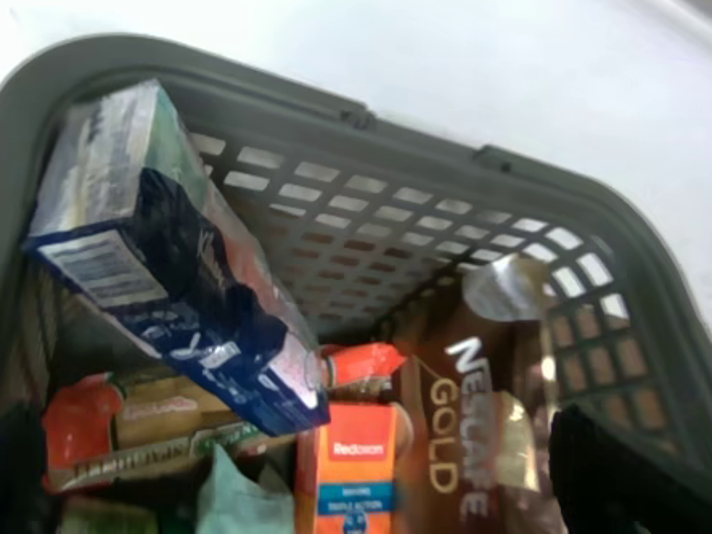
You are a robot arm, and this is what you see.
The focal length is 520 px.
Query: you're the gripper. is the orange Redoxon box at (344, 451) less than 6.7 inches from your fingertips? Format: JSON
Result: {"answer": false}
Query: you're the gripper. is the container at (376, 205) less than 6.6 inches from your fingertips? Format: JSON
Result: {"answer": false}
